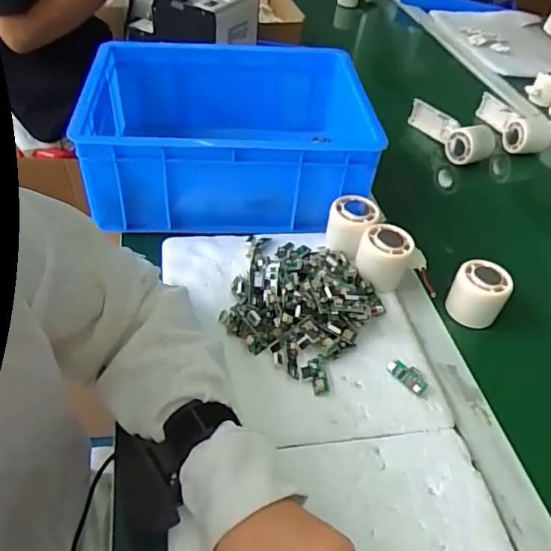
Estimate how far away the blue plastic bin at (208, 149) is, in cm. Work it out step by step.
Endpoints: (67, 135), (387, 145)
Physical size ~ 41.6 cm
Size in pixels = sqrt((387 - 67)**2 + (145 - 135)**2) = 320 px
Focal length ~ 510 px
Distance = focal length * physical size / size in pixels = 510 * 41.6 / 320 = 66.3 cm
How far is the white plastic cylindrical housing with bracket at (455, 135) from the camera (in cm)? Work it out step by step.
Endpoints: (407, 119), (492, 153)
Physical size ~ 15.5 cm
Size in pixels = sqrt((492 - 407)**2 + (153 - 119)**2) = 92 px
Distance = focal length * physical size / size in pixels = 510 * 15.5 / 92 = 85.9 cm
